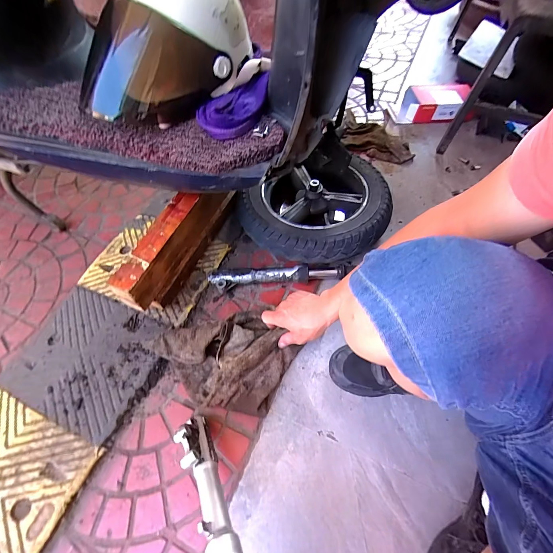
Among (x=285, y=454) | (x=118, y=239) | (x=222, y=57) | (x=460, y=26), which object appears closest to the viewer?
(x=222, y=57)

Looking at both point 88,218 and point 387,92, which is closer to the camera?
point 88,218

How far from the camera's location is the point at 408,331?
0.678ft

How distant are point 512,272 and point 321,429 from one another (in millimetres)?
460

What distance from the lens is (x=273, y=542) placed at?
48.3 centimetres

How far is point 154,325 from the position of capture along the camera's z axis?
0.663m

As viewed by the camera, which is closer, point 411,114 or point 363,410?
point 363,410

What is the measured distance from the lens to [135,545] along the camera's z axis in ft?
1.592

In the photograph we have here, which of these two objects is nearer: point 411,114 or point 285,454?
point 285,454

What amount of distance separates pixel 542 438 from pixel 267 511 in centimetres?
41.6

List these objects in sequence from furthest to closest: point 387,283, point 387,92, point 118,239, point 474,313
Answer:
point 387,92, point 118,239, point 387,283, point 474,313

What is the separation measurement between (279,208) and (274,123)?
1.160 feet

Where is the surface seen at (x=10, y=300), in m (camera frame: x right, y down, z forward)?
(-0.650, 0.058, 0.734)

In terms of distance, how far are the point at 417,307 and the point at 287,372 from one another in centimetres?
45.2

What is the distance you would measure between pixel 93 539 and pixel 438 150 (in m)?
1.288

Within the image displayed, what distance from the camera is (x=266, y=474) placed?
524mm

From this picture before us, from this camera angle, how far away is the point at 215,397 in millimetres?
560

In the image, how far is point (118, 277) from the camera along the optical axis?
53.8 cm

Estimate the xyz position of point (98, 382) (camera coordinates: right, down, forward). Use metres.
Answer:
(-0.355, 0.211, 0.598)

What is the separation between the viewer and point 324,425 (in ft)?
1.855

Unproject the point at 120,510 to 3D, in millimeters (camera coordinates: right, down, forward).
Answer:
(-267, 399, 512)

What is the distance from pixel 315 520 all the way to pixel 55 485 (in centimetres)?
44.9

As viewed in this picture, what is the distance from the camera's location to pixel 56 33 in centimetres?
55.3
